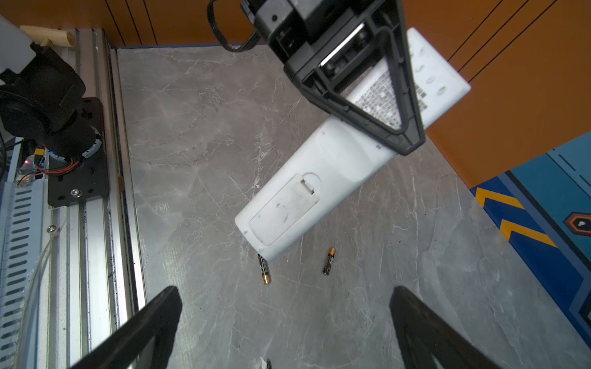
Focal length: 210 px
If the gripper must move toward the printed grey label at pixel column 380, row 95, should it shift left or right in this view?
right
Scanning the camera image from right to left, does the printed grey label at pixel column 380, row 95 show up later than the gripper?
no
